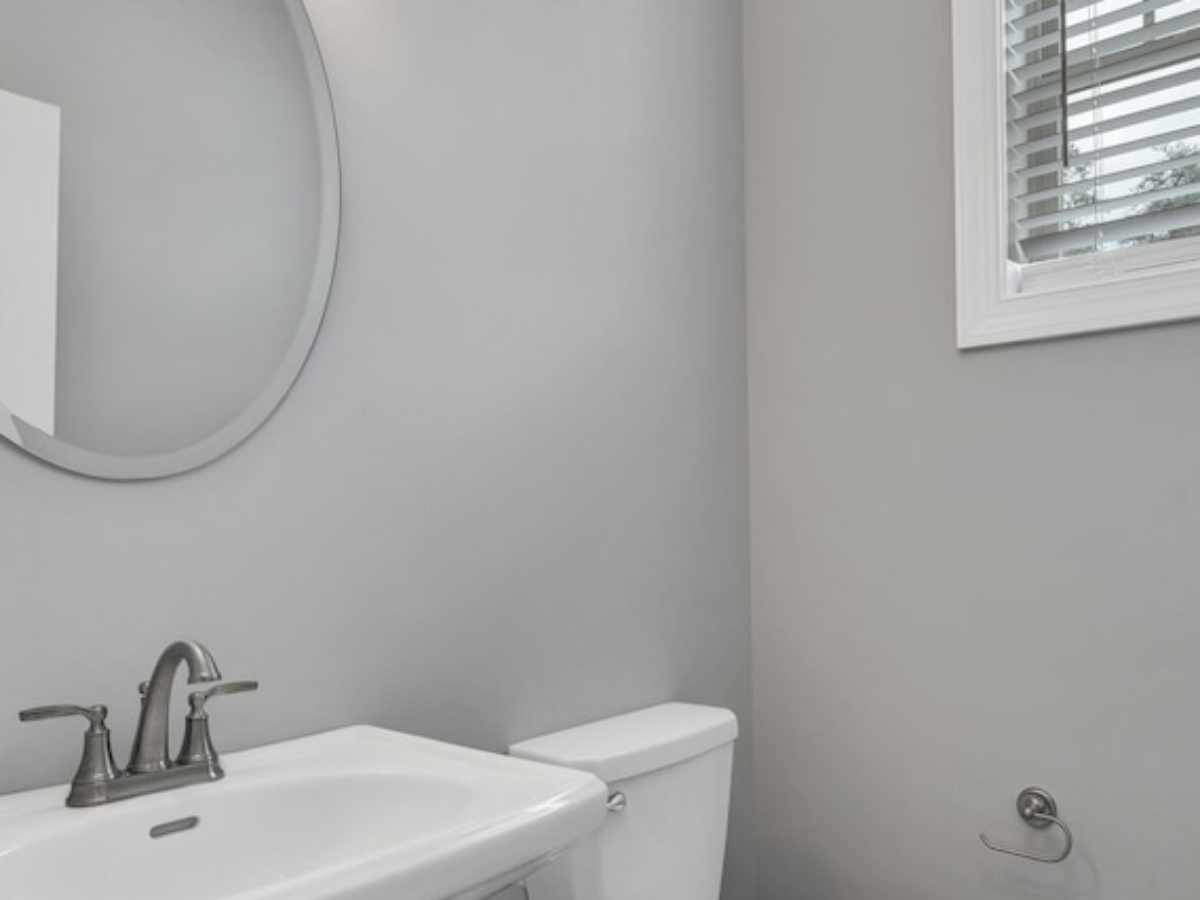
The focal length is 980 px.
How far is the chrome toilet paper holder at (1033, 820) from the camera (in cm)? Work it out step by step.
Edge pixels: (978, 837), (1073, 837)
Physical span ≈ 16.4 cm
Span in pixels = 1073 - 978 = 95 px
Depth = focal length × physical span / span in pixels = 980 × 16.4 / 95 = 169.2 cm
